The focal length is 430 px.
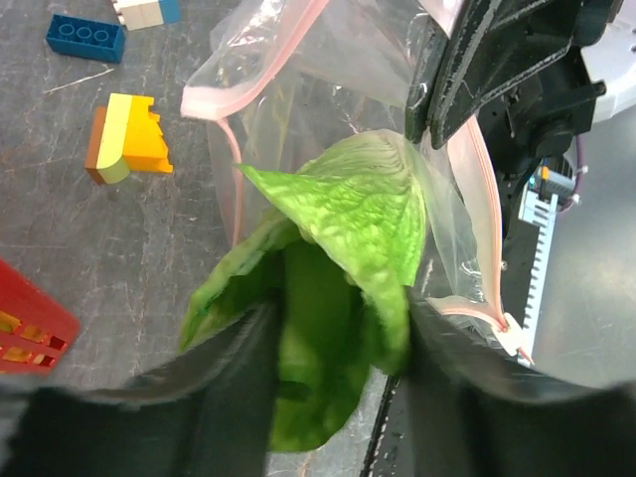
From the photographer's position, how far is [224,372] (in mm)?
79

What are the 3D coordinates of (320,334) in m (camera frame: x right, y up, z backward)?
(0.001, -0.029, -0.129)

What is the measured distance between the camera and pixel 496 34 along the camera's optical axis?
0.130 meters

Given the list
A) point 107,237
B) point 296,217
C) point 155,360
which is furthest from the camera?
point 107,237

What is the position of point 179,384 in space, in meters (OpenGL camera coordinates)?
(-0.022, -0.024, -0.071)

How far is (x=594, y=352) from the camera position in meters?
0.428

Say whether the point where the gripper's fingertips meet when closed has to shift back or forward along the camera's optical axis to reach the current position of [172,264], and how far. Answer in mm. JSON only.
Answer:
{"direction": "forward", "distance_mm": 252}

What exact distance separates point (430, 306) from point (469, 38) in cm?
7.6

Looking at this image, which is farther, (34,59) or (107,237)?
(34,59)

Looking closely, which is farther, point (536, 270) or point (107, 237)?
point (536, 270)

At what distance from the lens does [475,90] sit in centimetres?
13.4

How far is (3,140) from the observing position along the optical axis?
1.368ft

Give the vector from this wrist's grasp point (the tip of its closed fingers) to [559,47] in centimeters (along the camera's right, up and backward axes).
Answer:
(8.2, 9.0, -0.3)

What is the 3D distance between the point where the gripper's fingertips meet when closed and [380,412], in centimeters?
27.7

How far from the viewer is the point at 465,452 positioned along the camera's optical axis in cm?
6.7

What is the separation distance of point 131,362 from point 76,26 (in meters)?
0.338

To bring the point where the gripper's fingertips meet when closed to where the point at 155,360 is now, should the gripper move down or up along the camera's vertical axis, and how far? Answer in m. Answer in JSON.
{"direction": "down", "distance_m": 0.085}

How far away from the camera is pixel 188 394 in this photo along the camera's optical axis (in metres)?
0.063

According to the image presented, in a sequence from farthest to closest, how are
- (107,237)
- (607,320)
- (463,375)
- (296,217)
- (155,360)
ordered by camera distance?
(607,320), (107,237), (155,360), (296,217), (463,375)

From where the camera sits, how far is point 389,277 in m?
0.111

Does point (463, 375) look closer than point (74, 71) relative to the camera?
Yes

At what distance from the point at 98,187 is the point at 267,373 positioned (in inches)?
14.38

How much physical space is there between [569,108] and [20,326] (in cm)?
42.5

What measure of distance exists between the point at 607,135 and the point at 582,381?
1.037 feet

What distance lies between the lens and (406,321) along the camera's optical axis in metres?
0.114

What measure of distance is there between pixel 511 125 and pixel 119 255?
0.376 metres

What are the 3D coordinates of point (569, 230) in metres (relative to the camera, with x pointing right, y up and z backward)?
(0.289, 0.010, -0.473)
